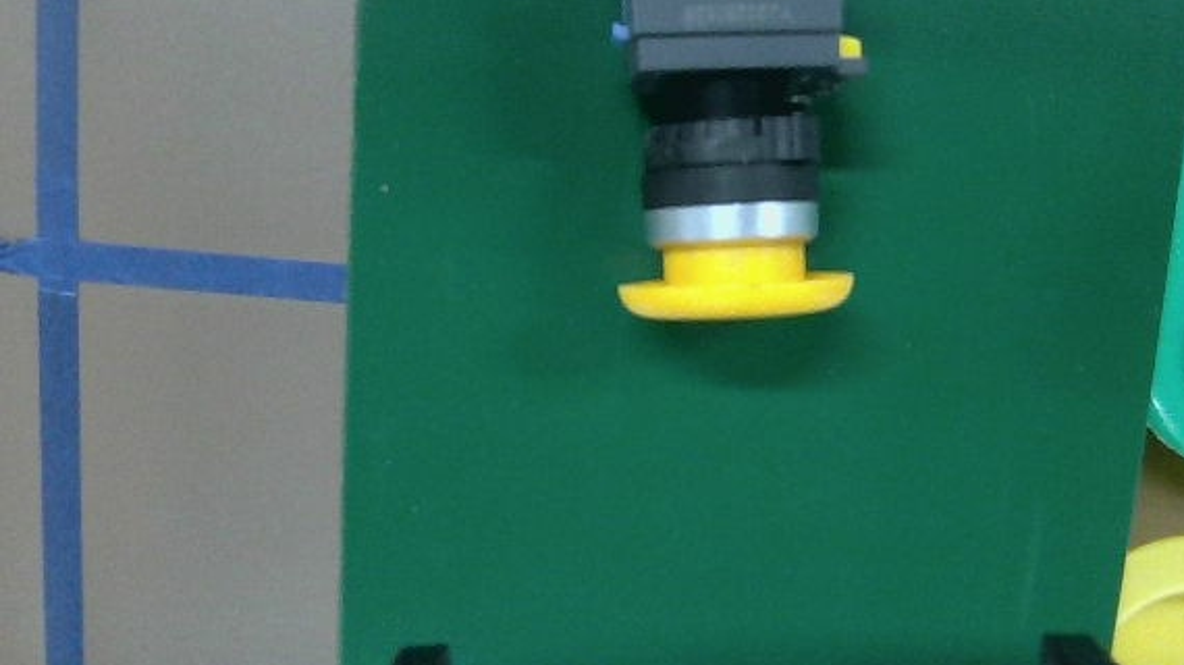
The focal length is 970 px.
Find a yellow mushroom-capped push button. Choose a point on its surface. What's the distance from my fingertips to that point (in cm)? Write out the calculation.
Where the fingertips would meet: at (740, 661), depth ≈ 16.0 cm
Yellow mushroom-capped push button: at (736, 281), depth ≈ 15.4 cm
Forward = object depth - fingertip depth = 15.4 - 16.0 = -0.6 cm
Right of the fingertips ≈ -0.1 cm
Down from the fingertips ≈ -6.3 cm
Distance = sqrt(forward^2 + right^2 + down^2) = sqrt((-0.6)^2 + (-0.1)^2 + (-6.3)^2) = 6.3 cm
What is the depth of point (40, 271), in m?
0.241
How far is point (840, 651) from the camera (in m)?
0.187
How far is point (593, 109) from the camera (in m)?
0.170
